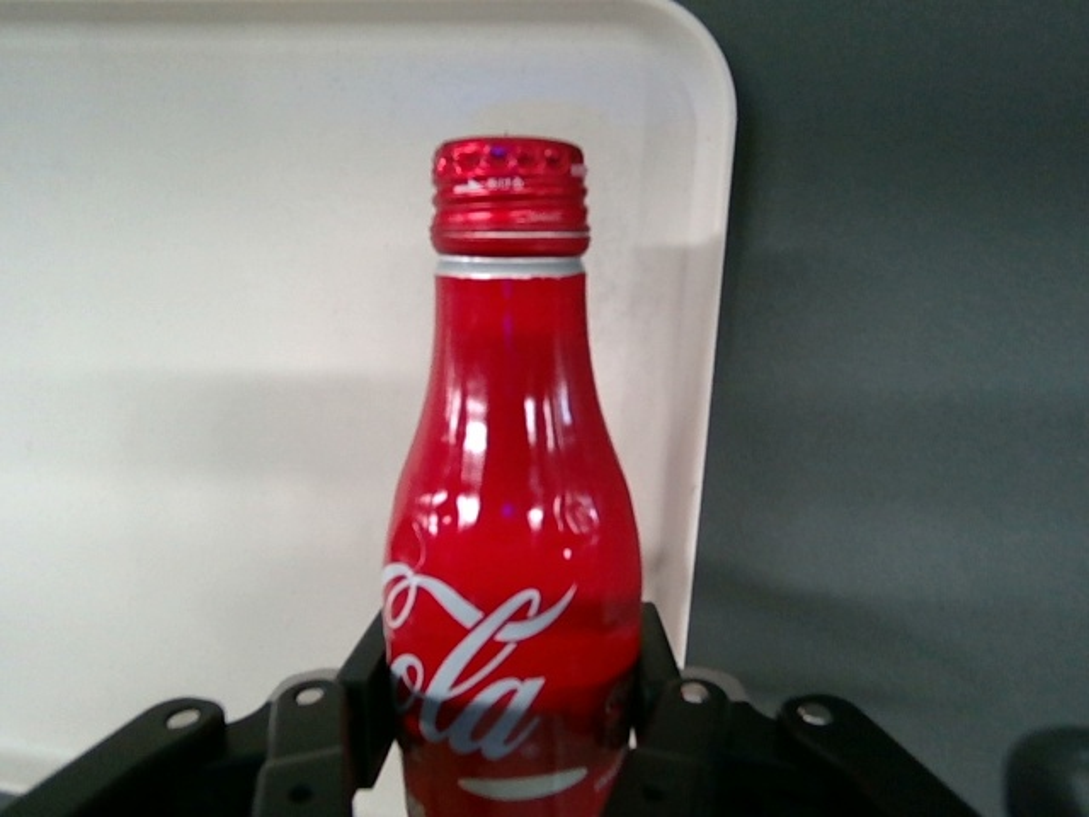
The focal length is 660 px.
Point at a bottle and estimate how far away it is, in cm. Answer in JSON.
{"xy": [513, 574], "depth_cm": 10.4}
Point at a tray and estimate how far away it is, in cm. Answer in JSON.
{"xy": [216, 259], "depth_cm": 21.3}
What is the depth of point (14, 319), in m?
0.227
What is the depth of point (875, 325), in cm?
18.7
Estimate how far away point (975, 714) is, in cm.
19.5
